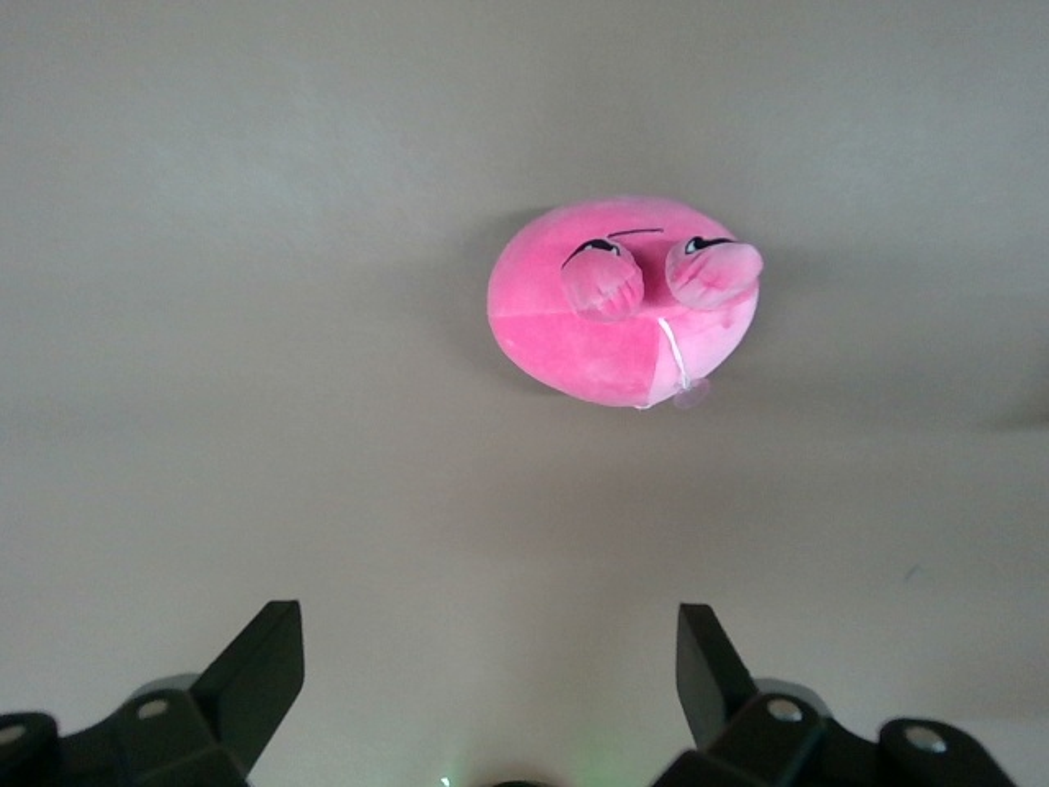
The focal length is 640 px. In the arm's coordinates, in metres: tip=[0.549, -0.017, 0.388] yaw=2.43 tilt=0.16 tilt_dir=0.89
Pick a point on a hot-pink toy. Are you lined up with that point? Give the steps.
Hot-pink toy: at (625, 295)
Spot straight below the gripper: (514, 364)
Offset right in the image ~ 0.063 m
Offset up in the image ~ 0.071 m
Image right, in the arm's axes = (cos(yaw), sin(yaw)) = (cos(2.43), sin(2.43)) = (-0.757, 0.653)
Image up, in the arm's axes = (-sin(yaw), cos(yaw)) = (-0.653, -0.757)
Move = offset right * image right + offset up * image up = 0.063 * (-0.757, 0.653) + 0.071 * (-0.653, -0.757) = (-0.094, -0.013) m
New position = tip + move = (0.549, -0.017) + (-0.094, -0.013) = (0.455, -0.030) m
Length of the move = sqrt((-0.094)**2 + (-0.013)**2) = 0.095 m
Lined up (within 0.02 m)? 0.095 >= 0.02, so no
